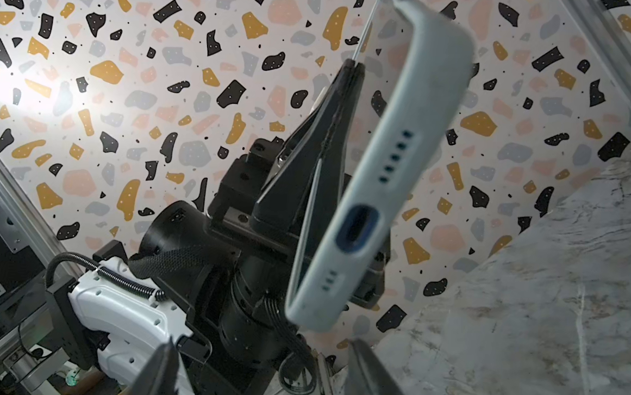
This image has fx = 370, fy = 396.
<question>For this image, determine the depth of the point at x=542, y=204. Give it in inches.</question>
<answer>29.6 in</answer>
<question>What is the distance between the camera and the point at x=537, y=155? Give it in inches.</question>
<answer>29.1 in</answer>
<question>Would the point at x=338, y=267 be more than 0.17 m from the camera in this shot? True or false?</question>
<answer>false</answer>
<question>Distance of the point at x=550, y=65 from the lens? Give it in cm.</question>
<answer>71.6 cm</answer>
